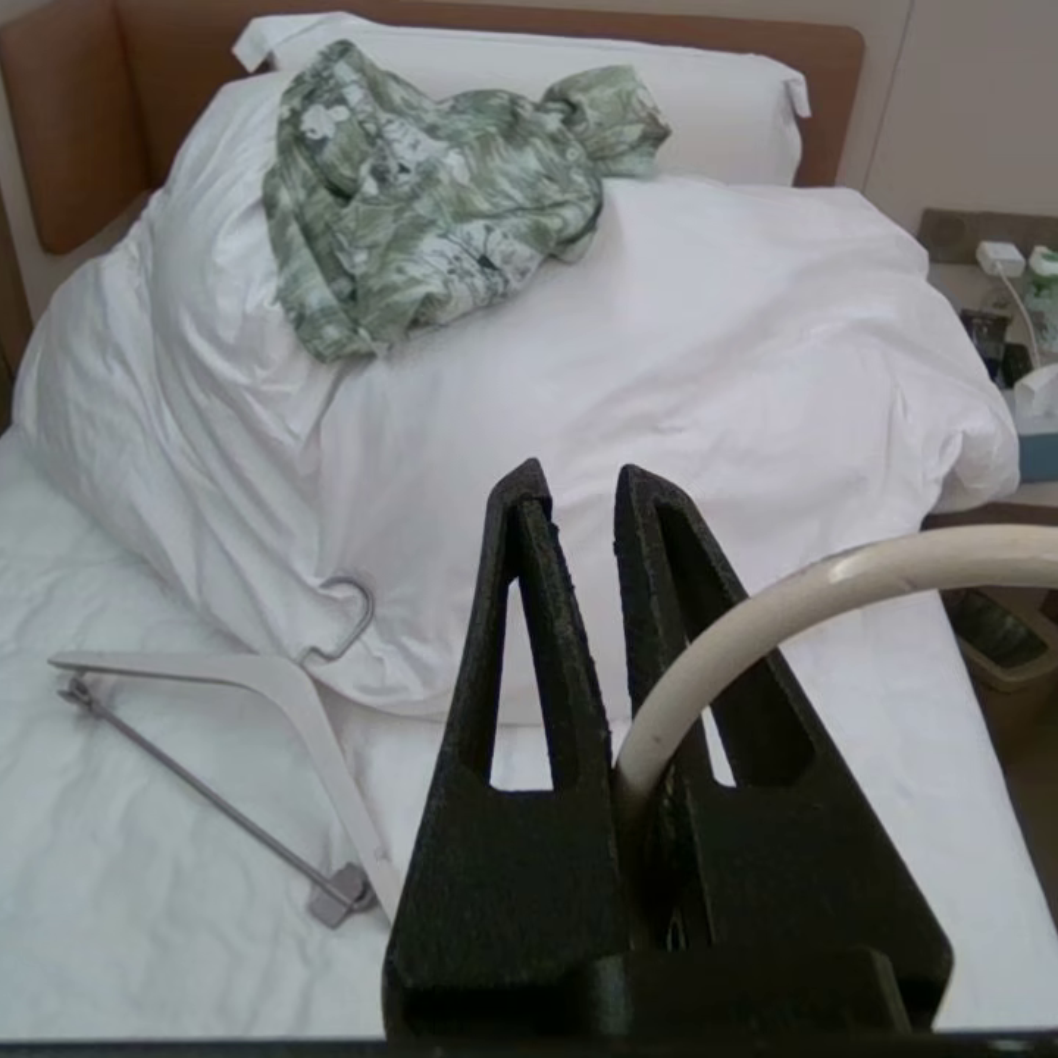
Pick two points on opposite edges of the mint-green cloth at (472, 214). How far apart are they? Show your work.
Actual span ≈ 30.8 cm
Edge pixels: (262, 194), (596, 226)
Span in the image = √((596 - 262)² + (226 - 194)²) = 336 px
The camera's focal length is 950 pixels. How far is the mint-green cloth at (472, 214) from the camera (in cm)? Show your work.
Distance from the camera = focal length × actual span / span in the image = 950 × 30.8 / 336 = 87.1 cm
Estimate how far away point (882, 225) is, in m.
1.13
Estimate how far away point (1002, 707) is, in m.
1.42
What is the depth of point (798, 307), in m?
0.96
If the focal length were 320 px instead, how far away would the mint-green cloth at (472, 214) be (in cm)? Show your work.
Distance from the camera = focal length × actual span / span in the image = 320 × 30.8 / 336 = 29.3 cm
